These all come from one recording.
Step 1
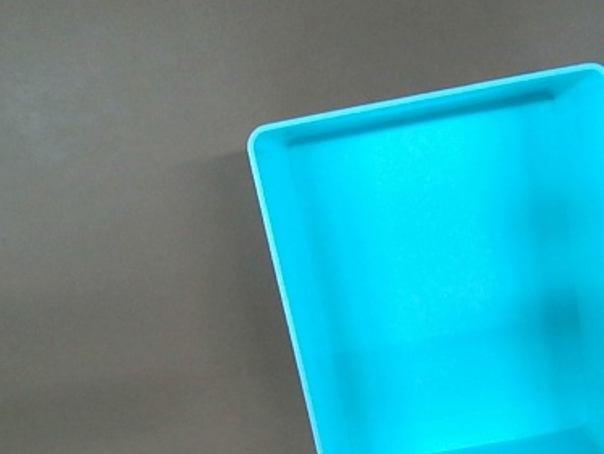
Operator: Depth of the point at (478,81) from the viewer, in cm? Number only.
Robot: 44
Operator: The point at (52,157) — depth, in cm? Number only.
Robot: 48
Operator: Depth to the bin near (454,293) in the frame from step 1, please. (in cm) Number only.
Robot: 46
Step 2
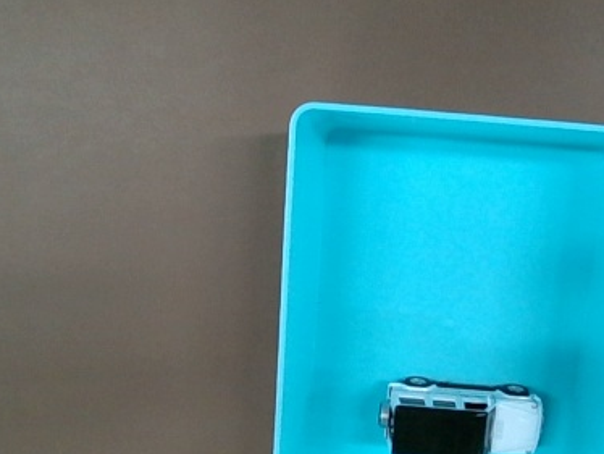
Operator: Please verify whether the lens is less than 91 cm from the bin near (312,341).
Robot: Yes
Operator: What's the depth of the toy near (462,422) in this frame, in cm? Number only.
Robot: 42
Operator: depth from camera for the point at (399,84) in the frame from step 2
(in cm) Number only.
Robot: 43
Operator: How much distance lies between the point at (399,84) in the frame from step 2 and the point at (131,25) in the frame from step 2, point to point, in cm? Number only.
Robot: 19
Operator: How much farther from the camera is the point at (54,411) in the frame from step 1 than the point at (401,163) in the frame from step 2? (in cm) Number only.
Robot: 7
